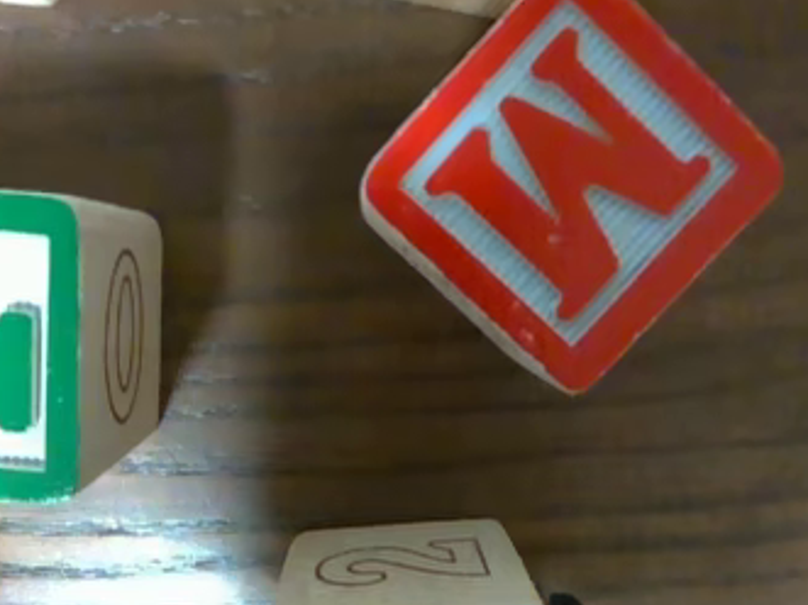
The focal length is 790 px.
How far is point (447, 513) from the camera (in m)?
0.110
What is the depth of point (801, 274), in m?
0.107
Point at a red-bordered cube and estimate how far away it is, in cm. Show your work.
Position in the image: (574, 174)
Edge pixels: (457, 69), (682, 286)
Span in pixels = √((682 - 457)² + (286 - 69)²) = 313 px
True span ≈ 2.9 cm
Distance from the camera = focal length · true span / span in pixels = 790 · 2.9 / 313 = 7.3 cm
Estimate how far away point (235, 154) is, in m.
0.103
